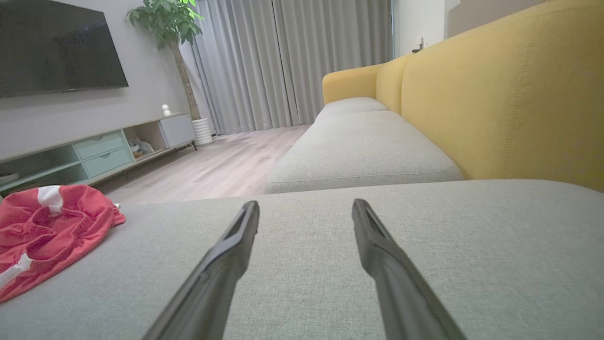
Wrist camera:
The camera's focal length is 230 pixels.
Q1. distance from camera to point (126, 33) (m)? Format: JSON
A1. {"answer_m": 2.531}

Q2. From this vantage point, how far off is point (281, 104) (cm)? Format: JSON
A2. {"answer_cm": 374.6}

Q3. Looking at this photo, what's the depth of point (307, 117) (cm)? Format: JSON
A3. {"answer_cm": 376.2}

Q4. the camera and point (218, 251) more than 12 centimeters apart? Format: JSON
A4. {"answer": false}

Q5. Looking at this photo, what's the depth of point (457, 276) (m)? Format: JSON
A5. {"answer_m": 0.228}

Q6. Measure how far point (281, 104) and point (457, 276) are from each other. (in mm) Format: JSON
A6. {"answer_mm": 3838}

